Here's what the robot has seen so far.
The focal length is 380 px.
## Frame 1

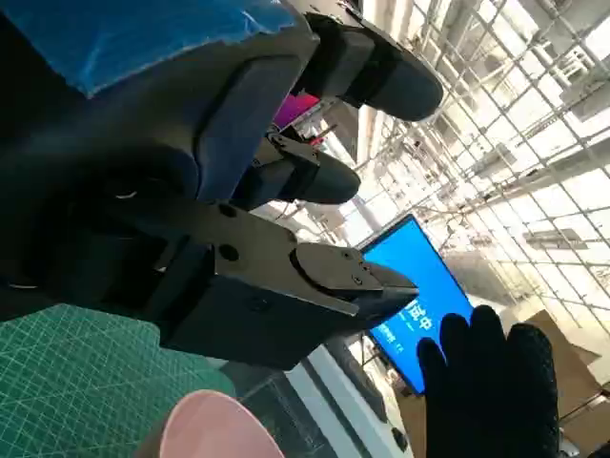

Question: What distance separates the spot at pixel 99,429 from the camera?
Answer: ~314 mm.

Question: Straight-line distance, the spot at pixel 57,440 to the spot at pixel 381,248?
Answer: ~965 mm.

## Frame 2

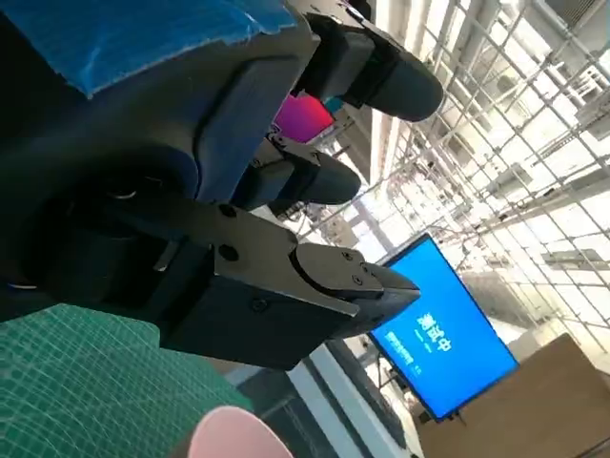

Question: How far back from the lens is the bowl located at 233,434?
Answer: ~321 mm.

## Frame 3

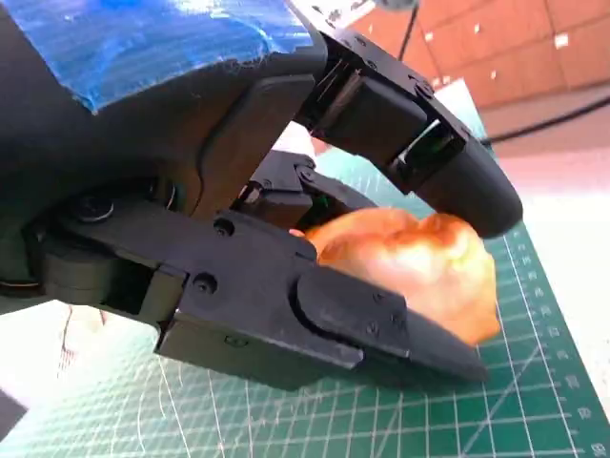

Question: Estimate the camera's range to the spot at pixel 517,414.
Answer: ~108 mm.

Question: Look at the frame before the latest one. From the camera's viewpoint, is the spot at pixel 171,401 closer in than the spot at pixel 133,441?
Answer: No.

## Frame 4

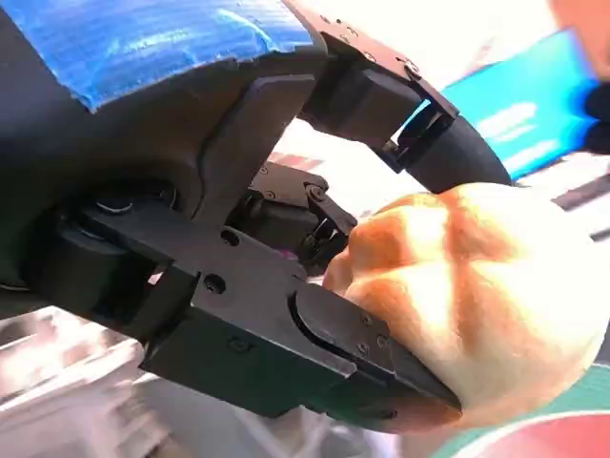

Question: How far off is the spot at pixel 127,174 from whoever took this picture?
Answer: ~61 mm.

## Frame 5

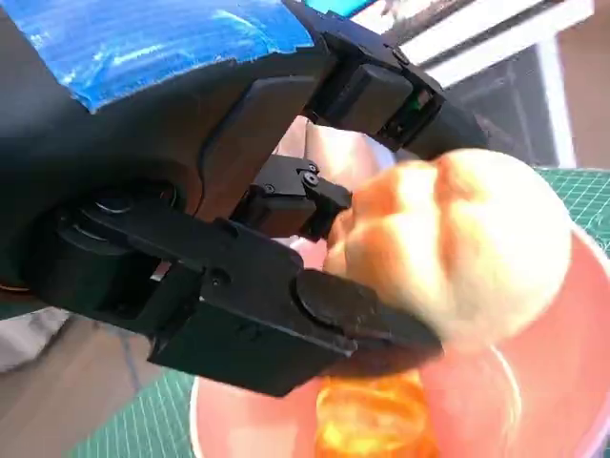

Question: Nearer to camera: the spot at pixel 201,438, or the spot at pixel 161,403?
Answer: The spot at pixel 201,438.

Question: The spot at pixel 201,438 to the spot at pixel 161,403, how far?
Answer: ~229 mm.

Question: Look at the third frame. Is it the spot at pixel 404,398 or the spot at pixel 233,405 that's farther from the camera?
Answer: The spot at pixel 233,405.

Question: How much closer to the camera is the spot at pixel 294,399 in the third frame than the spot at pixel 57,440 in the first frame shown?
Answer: 114 mm.

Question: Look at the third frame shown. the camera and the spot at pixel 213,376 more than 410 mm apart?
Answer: No.

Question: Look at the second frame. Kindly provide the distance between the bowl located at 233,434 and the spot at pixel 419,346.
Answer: ~926 mm.

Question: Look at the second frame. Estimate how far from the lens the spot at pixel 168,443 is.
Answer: ~360 mm.

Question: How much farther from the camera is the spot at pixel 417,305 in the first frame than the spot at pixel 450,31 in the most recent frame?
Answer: 323 mm.

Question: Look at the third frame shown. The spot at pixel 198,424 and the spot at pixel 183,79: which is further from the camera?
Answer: The spot at pixel 198,424.

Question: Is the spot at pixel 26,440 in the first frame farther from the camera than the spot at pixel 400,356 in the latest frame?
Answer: Yes.

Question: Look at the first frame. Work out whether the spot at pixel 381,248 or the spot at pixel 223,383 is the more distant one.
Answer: The spot at pixel 381,248.

